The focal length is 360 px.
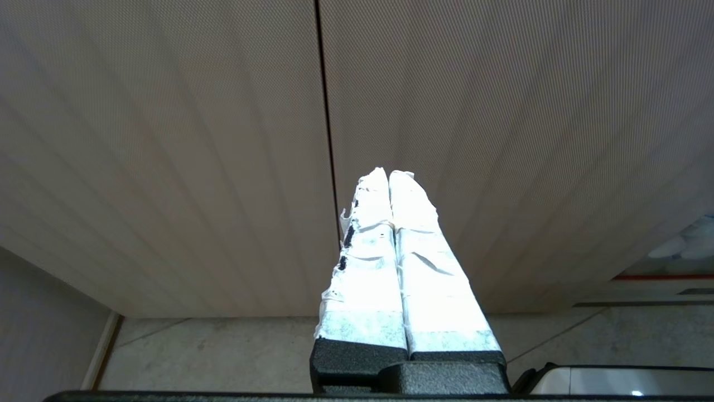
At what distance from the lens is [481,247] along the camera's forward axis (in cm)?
45.1

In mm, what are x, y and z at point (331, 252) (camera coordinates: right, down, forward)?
(-33, 60, 456)

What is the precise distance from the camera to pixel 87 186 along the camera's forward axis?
1.129ft

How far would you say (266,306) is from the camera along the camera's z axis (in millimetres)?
626

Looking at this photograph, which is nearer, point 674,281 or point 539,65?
point 539,65

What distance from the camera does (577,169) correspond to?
12.88 inches

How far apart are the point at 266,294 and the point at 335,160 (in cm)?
34.8

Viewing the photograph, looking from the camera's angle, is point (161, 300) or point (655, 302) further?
point (655, 302)

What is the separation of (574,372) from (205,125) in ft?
1.668

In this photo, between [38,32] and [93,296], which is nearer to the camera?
[38,32]

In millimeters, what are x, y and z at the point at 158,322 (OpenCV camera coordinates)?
(-403, 238, 726)

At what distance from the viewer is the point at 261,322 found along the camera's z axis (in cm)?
72.9

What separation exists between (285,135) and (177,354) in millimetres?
609

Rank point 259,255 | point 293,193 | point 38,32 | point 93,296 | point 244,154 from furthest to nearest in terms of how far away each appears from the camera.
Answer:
point 93,296
point 259,255
point 293,193
point 244,154
point 38,32

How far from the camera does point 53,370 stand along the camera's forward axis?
574mm

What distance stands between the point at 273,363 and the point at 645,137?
0.661 metres

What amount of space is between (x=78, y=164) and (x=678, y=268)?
908mm

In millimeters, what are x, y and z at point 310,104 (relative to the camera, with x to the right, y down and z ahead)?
(-34, -72, 260)

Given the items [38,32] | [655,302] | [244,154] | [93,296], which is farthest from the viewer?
[655,302]

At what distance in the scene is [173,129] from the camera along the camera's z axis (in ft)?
0.924

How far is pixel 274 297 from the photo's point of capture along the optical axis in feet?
1.948

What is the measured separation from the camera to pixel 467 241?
438 mm

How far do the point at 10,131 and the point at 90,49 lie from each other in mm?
129
